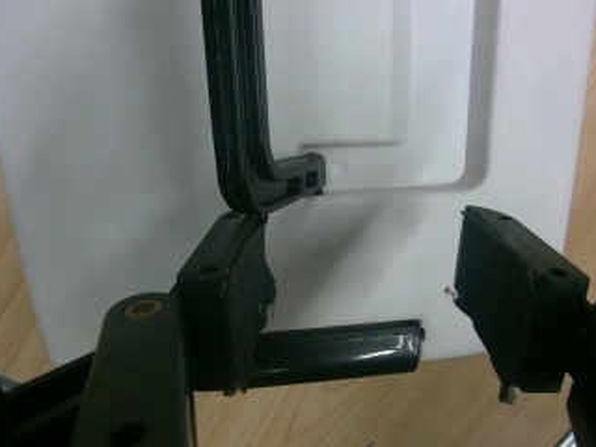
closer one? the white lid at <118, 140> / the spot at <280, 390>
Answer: The white lid at <118, 140>, I think.
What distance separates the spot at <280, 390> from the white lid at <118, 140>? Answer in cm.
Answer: I get 11.2 centimeters.
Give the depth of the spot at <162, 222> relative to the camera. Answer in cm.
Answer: I'd estimate 12.5 centimeters.
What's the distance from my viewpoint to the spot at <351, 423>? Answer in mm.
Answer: It's roughly 173 millimeters from the lens.
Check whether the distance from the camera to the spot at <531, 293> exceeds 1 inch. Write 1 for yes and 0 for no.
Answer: 1
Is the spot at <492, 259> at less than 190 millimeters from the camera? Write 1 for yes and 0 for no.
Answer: 1
